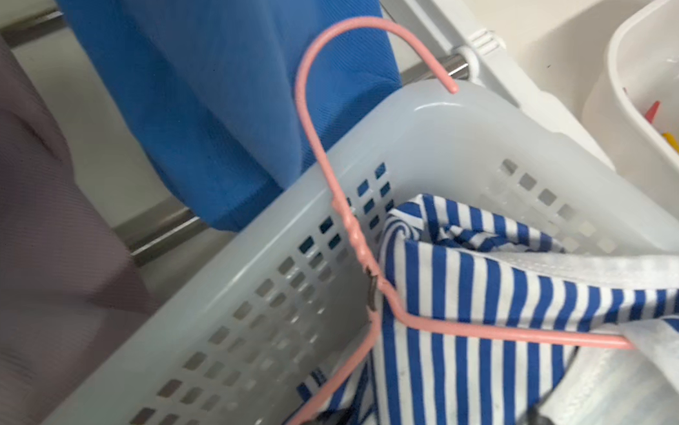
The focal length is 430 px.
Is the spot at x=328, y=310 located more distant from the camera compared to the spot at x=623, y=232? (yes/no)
Yes.
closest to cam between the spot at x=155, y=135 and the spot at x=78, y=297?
The spot at x=155, y=135.
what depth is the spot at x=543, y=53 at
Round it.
~12 in.
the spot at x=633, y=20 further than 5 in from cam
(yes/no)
Yes.
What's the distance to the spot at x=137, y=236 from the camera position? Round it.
~10 in.
